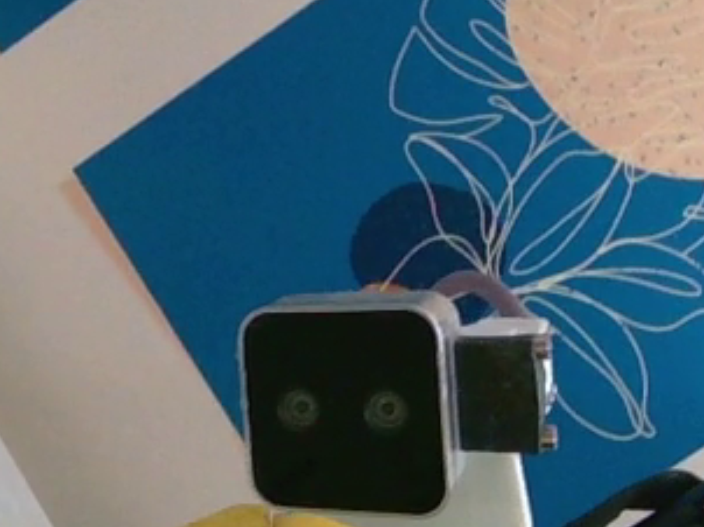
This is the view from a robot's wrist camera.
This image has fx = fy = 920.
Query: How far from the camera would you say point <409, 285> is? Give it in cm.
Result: 66.8 cm
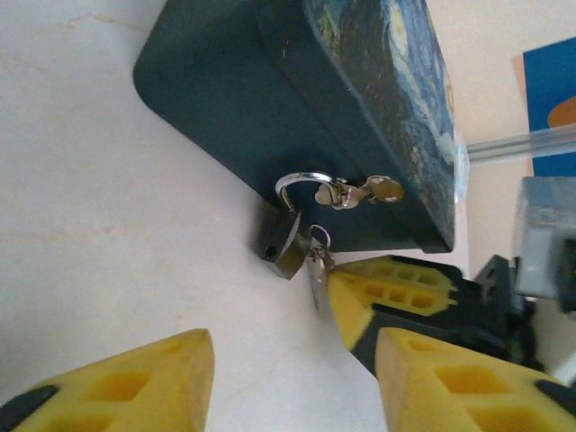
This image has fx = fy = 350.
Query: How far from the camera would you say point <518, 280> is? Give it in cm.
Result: 14.2 cm
